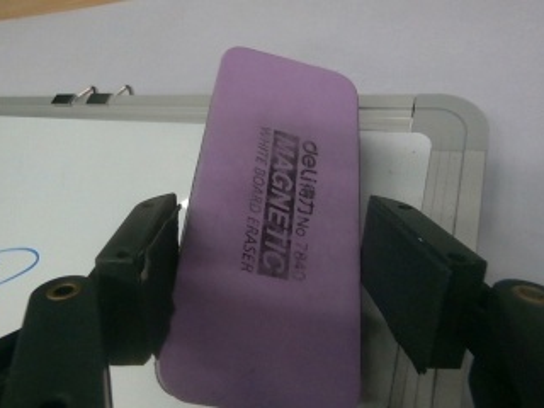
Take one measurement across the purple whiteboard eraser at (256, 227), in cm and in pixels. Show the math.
Real span ~ 4.5 cm
Endpoints: (184, 227), (357, 227)
Apparent span = 357 - 184 = 173 px
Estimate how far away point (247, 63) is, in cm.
12.8
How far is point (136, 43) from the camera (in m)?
0.265
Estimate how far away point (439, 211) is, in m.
0.123
